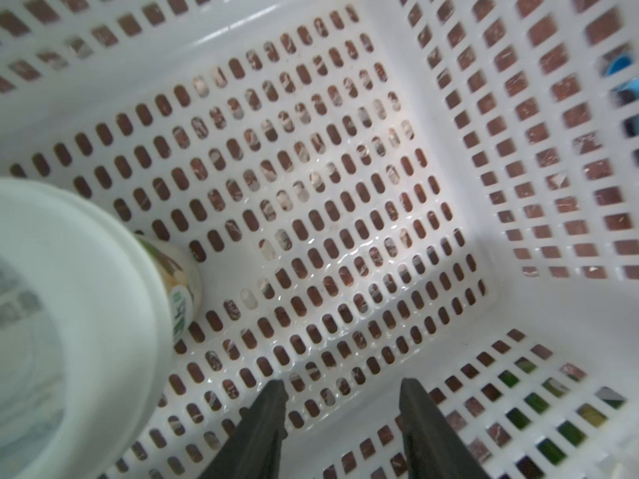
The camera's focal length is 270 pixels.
### Is pixel (472, 36) nearer to the camera than pixel (187, 161), or the other way round?
1) pixel (472, 36)
2) pixel (187, 161)
1)

### Is pixel (62, 109) nearer to the camera than pixel (638, 107), or the other way round?
1) pixel (62, 109)
2) pixel (638, 107)
2)

### How far off is pixel (638, 107) from pixel (142, 52)?
1) 9.3cm
2) 19.0cm
2)

### Where along the depth axis is pixel (142, 52), counting from the camera?
1) 7.3cm
2) 12.5cm
2)

### Measure the straight-line distance from pixel (239, 169) to pixel (472, 36).
1) 11.9cm
2) 24.5cm
1)

### distance camera pixel (586, 402)
1) 48.1cm
2) 22.7cm
3) 10.7cm
3)

